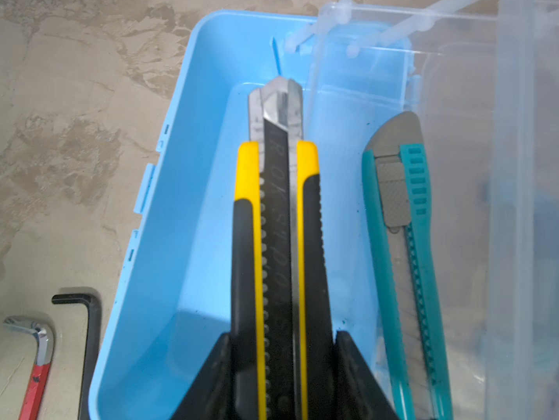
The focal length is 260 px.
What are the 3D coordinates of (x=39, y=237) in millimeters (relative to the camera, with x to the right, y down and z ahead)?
(-238, 25, 267)

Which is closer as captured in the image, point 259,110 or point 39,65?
point 259,110

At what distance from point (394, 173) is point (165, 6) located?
324mm

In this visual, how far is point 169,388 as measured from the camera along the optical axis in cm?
19.9

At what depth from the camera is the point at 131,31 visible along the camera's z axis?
300mm

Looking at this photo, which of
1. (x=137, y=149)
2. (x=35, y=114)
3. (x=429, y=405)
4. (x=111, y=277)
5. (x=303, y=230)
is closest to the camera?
(x=303, y=230)

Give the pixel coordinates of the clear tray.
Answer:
(358, 74)

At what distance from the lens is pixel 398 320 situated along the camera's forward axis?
0.128 meters

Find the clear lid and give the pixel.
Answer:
(529,173)

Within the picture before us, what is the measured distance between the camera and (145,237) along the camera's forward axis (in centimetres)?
17.2

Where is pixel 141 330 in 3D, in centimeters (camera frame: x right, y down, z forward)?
(-9.4, 7.6, 18.4)

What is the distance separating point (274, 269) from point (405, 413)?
10.2 centimetres

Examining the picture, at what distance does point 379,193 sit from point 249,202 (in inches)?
3.22

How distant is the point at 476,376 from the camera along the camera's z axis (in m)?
0.191

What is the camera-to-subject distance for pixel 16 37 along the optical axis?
326mm

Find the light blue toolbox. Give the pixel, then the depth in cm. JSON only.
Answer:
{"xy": [172, 253], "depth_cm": 20.6}

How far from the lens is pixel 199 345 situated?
0.221 meters

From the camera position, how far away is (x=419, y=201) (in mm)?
135

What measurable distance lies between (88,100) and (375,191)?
1.051 feet

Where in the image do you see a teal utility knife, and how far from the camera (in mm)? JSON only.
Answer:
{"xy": [410, 274], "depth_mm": 132}

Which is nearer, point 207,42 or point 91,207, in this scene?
point 207,42
